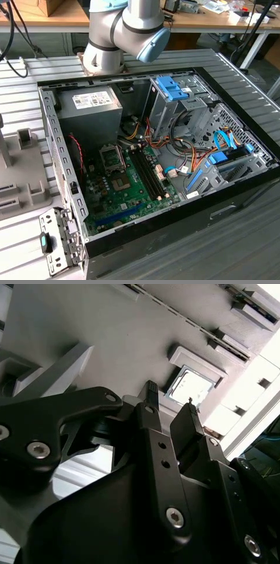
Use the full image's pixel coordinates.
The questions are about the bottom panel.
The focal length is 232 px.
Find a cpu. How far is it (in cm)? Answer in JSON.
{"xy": [188, 387], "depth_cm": 22.6}
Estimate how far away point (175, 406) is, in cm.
24.1
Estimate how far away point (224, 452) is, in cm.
29.6
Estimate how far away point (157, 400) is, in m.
0.137
